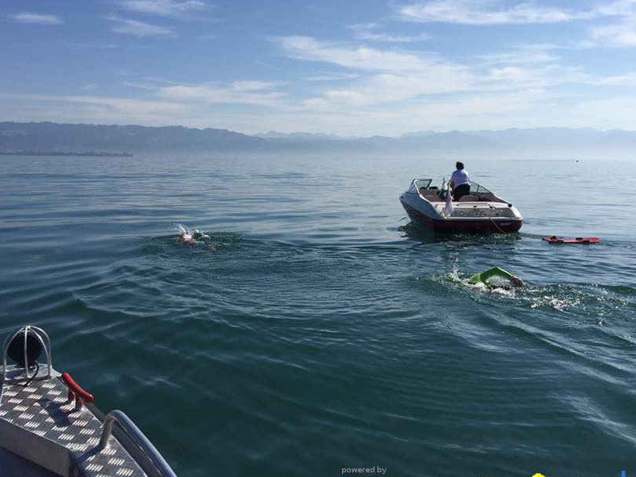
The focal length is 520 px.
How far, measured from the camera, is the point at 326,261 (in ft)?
43.9

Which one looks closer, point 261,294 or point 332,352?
point 332,352

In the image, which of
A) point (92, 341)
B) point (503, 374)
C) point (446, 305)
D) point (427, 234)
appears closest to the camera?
point (503, 374)

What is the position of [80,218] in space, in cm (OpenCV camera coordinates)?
(-948, -79, 2088)

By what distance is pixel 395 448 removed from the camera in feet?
17.0

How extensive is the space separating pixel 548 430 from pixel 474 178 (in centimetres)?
5763

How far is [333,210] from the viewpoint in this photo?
2524cm

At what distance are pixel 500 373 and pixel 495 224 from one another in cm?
1102

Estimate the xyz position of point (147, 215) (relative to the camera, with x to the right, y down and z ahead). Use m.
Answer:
(-7.22, -1.00, 22.12)

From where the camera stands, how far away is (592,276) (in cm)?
1183

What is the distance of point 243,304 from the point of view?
957 centimetres

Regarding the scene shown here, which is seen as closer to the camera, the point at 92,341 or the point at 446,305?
the point at 92,341

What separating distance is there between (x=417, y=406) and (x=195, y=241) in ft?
34.5

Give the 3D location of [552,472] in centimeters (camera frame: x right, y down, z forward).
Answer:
(219, 219, 482)

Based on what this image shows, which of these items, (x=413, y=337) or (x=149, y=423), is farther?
(x=413, y=337)

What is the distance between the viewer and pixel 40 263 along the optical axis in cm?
1325

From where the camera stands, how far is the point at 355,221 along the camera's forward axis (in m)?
21.7

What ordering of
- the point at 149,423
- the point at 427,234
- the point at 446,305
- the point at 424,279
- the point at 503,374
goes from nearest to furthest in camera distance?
1. the point at 149,423
2. the point at 503,374
3. the point at 446,305
4. the point at 424,279
5. the point at 427,234

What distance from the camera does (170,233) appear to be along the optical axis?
17.4 meters

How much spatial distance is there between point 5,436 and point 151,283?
22.1ft

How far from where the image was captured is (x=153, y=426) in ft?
18.5

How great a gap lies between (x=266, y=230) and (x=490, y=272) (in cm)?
948

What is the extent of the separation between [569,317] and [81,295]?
9132 mm
